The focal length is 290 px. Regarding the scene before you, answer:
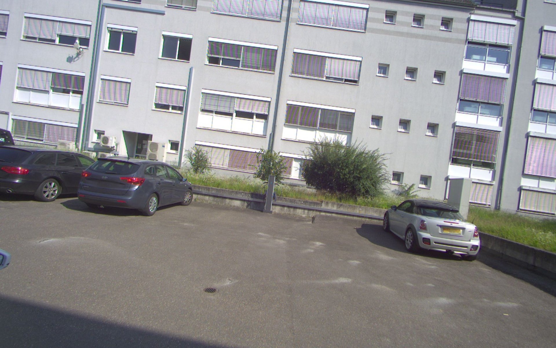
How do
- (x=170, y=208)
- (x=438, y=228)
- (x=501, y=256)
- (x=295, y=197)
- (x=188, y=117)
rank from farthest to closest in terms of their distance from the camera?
(x=188, y=117)
(x=295, y=197)
(x=170, y=208)
(x=501, y=256)
(x=438, y=228)

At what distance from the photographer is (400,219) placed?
8738 millimetres

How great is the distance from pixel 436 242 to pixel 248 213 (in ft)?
20.4

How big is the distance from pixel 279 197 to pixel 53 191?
7.47 meters

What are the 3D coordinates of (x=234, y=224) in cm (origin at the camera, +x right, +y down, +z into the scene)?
(-127, 118, 824)

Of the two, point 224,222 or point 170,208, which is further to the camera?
point 170,208

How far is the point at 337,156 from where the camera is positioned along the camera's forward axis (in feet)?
43.3

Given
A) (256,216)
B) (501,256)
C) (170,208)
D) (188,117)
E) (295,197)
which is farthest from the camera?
(188,117)

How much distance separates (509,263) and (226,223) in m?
7.47

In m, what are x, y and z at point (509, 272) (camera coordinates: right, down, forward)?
(5.29, 2.00, 6.56)

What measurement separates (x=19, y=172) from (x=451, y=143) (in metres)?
19.7

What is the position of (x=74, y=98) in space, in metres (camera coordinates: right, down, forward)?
(-12.73, -4.95, 17.76)

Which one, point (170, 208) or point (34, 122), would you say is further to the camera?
point (34, 122)

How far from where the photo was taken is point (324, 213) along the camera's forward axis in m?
11.9

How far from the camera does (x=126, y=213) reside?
7692 mm

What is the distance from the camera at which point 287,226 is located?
29.9 ft

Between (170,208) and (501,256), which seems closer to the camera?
(501,256)

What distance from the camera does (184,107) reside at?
17497 millimetres

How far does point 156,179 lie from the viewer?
8100mm

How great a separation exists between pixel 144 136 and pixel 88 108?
3811mm

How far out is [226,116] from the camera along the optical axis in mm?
17543

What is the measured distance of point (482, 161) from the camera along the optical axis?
17.3 metres

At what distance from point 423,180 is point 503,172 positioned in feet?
15.0
